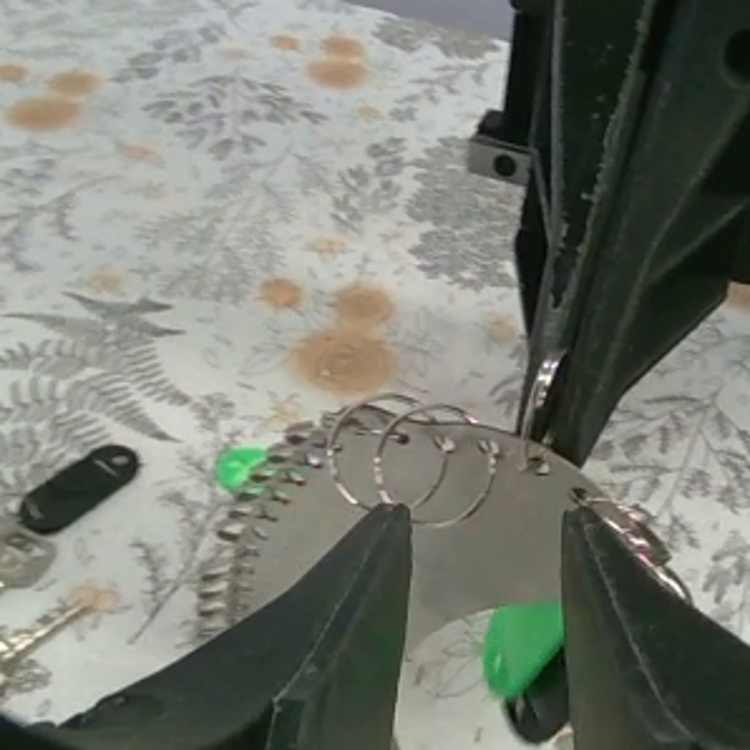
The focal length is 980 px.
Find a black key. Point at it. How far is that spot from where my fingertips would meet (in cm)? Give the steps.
Where the fingertips would meet: pixel (479, 525), depth ≈ 14.9 cm
Black key: pixel (109, 466), depth ≈ 36.9 cm
Forward = object depth − fingertip depth = 36.9 − 14.9 = 22.0 cm
Right of the fingertips ≈ -14.6 cm
Down from the fingertips ≈ 0.6 cm
Total distance = √(forward² + right² + down²) = √(22.0² + (-14.6)² + 0.6²) = 26.4 cm
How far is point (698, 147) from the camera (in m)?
0.171
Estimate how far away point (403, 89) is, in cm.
62.7
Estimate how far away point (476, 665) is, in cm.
33.2
